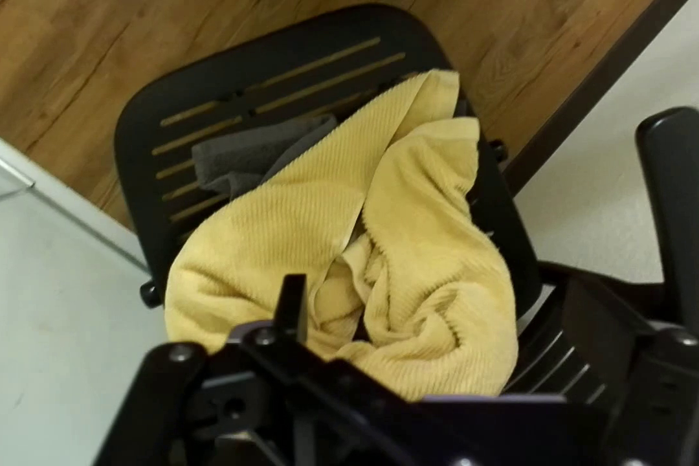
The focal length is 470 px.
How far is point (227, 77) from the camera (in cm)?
53.5
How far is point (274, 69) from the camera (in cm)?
54.1
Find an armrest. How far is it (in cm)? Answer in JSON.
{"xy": [683, 214], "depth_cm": 39.4}
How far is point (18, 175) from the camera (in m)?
0.95
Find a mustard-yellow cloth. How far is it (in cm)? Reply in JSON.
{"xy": [427, 214], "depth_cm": 57.0}
